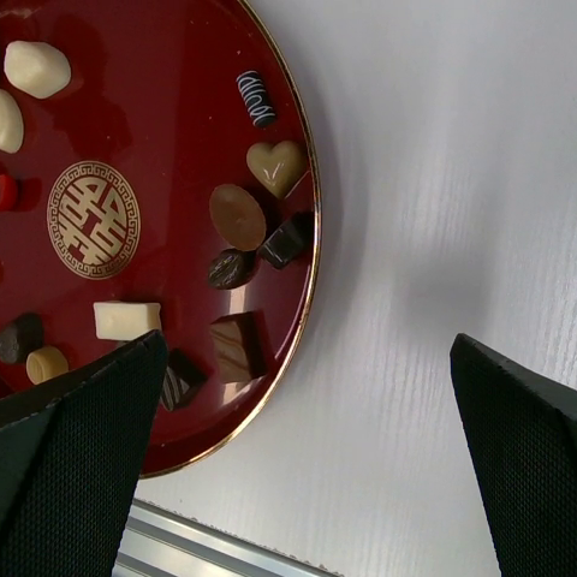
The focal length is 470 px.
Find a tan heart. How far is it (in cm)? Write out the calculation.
Location: (278, 165)
Endpoints: (258, 143), (297, 183)
Apparent size = √((297 - 258)² + (183 - 143)²) = 56 px
True size ≈ 2.7 cm
Distance from the camera = focal length · true size / apparent size = 470 · 2.7 / 56 = 22.7 cm
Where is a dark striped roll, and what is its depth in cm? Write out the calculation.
Location: (255, 96)
Endpoints: (245, 72), (267, 125)
Apparent size = √((267 - 245)² + (125 - 72)²) = 57 px
True size ≈ 2.7 cm
Distance from the camera = focal length · true size / apparent size = 470 · 2.7 / 57 = 22.3 cm
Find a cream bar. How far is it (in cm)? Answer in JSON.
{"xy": [126, 321], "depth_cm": 26.0}
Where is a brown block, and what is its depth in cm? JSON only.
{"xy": [241, 348], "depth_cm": 24.1}
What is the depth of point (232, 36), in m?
0.233
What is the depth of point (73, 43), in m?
0.265
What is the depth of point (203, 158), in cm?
24.9
